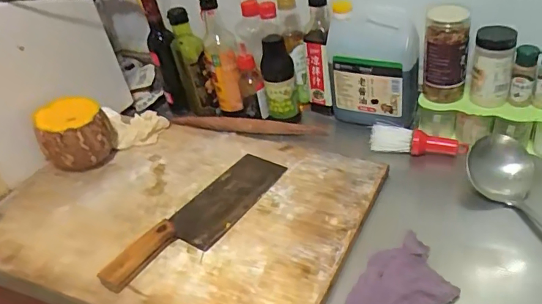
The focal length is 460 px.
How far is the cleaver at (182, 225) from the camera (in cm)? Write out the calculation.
Edge pixels: (112, 291), (277, 163)
Actual size ~ 33.4 cm
Apparent size = sqrt((277 - 112)**2 + (291 - 163)**2) = 209 px
Distance from the camera = focal length * actual size / apparent size = 460 * 33.4 / 209 = 73.5 cm
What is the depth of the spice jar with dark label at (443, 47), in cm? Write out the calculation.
Edge pixels: (448, 4), (444, 103)
Actual size ~ 17.8 cm
Apparent size = sqrt((448 - 444)**2 + (103 - 4)**2) = 99 px
Distance from the camera = focal length * actual size / apparent size = 460 * 17.8 / 99 = 82.7 cm
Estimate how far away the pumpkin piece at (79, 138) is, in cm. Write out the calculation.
Edge pixels: (35, 133), (116, 133)
Actual size ~ 14.9 cm
Apparent size = 116 - 35 = 81 px
Distance from the camera = focal length * actual size / apparent size = 460 * 14.9 / 81 = 84.6 cm
